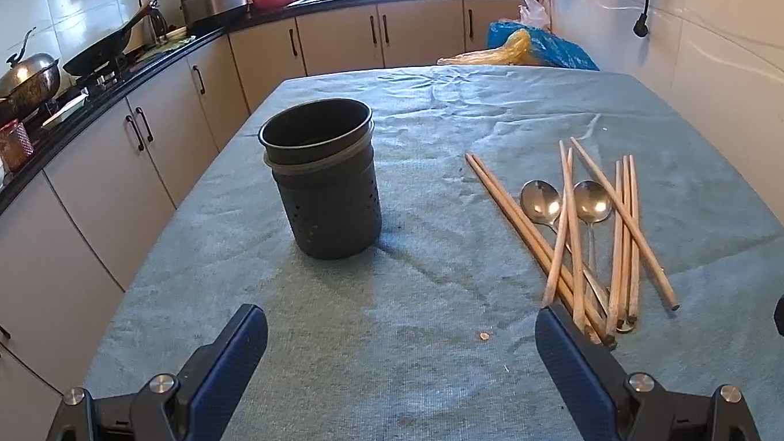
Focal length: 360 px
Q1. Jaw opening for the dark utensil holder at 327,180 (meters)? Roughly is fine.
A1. 0.07m, roughly.

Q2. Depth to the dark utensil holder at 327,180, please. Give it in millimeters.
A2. Approximately 225mm.

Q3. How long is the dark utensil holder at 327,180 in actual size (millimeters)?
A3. It's 125mm long.

